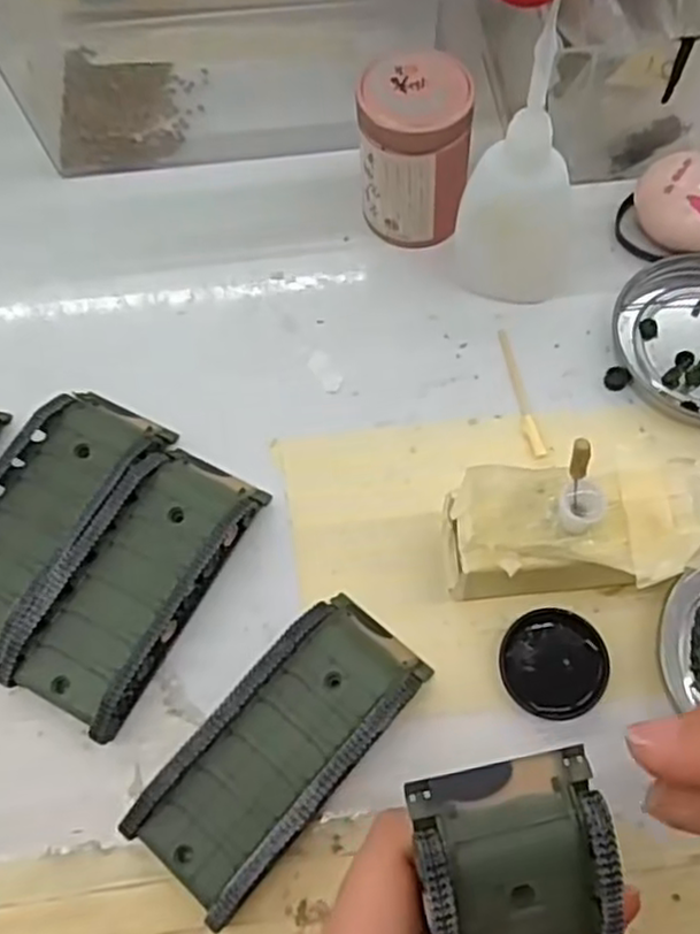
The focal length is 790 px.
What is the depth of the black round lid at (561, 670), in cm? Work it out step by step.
Edge pixels: (554, 607), (554, 720)
Physical size ≈ 3.8 cm
Size in the image = 720 − 607 = 113 px
Distance = focal length × physical size ÷ size in the image = 790 × 3.8 ÷ 113 = 26.6 cm
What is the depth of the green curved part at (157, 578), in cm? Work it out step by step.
Edge pixels: (214, 467), (57, 706)
Physical size ≈ 9.9 cm
Size in the image = √((214 − 57)² + (706 − 467)²) = 286 px
Distance = focal length × physical size ÷ size in the image = 790 × 9.9 ÷ 286 = 27.3 cm
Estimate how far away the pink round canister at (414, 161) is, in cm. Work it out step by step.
Edge pixels: (414, 51), (414, 248)
Physical size ≈ 8.0 cm
Size in the image = 248 − 51 = 197 px
Distance = focal length × physical size ÷ size in the image = 790 × 8.0 ÷ 197 = 32.1 cm
